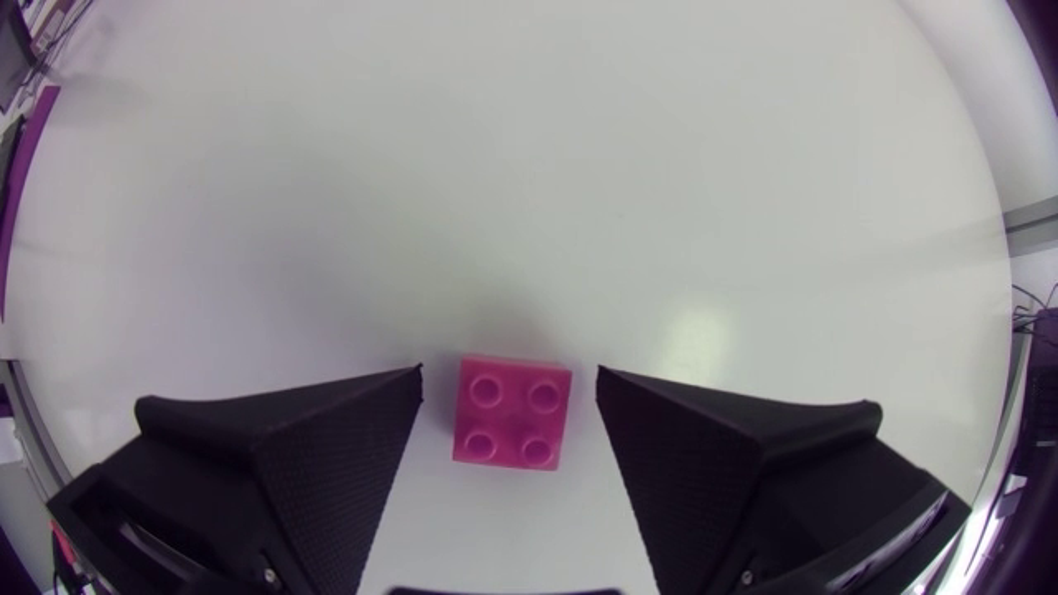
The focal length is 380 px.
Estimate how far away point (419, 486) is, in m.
0.116
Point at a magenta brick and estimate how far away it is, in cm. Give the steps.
Location: (513, 404)
Edges: (456, 407), (565, 419)
Apparent size = sqrt((565 - 456)**2 + (419 - 407)**2) = 110 px
Physical size ~ 3.1 cm
Depth = focal length * physical size / apparent size = 380 * 3.1 / 110 = 10.7 cm
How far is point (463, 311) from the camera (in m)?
0.124
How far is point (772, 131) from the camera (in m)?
0.135
